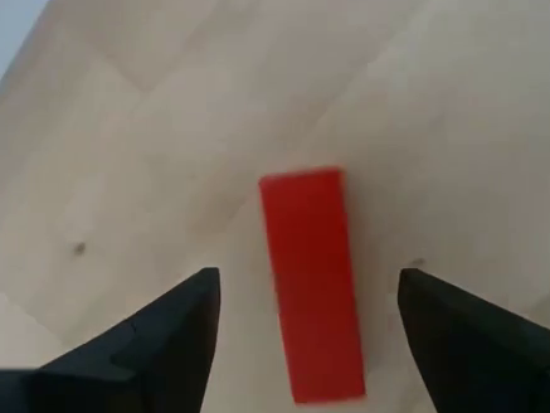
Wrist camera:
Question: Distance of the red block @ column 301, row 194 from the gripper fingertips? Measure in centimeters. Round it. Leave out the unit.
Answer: 3

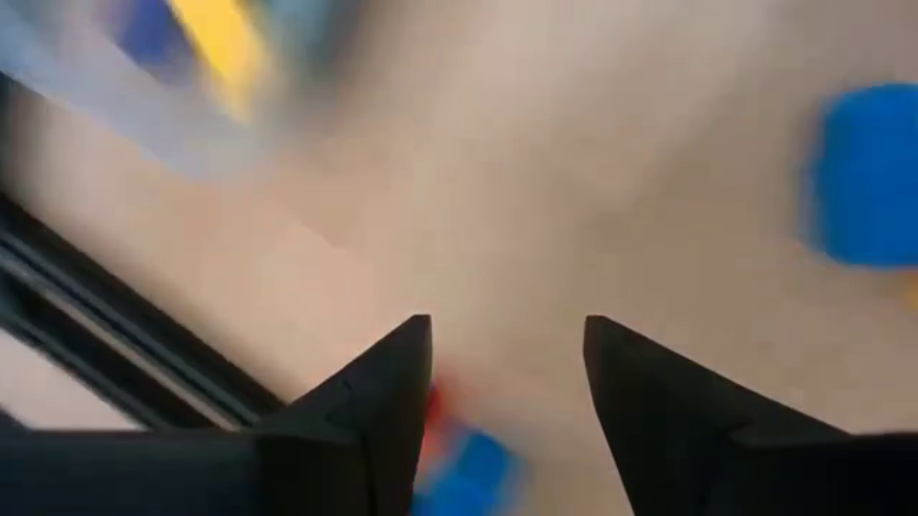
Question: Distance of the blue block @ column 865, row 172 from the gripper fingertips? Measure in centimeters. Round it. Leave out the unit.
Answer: 14

